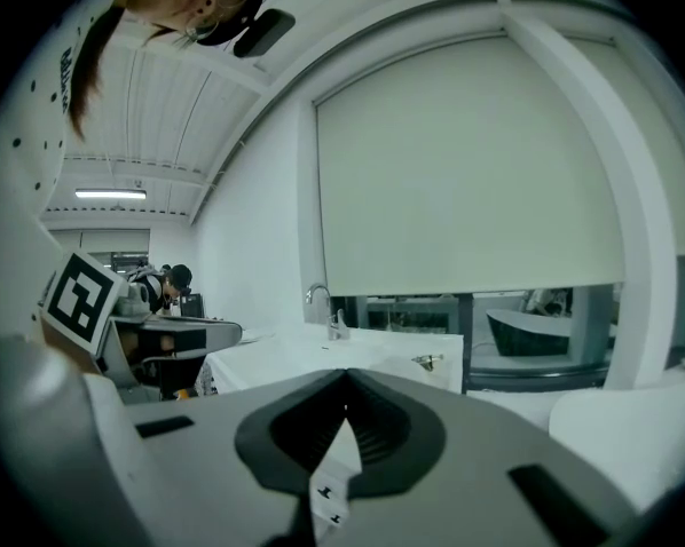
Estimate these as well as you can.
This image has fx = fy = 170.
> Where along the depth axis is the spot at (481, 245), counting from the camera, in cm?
57.7 cm
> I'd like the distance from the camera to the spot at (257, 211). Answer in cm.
126.3 cm
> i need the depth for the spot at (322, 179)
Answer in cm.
108.3 cm
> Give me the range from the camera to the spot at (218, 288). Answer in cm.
190.8 cm
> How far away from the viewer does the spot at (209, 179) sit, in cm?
197.7 cm
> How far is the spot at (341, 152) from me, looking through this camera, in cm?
98.6 cm
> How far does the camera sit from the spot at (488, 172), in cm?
53.4 cm
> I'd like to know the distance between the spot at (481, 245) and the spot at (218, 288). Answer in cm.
251.1 cm
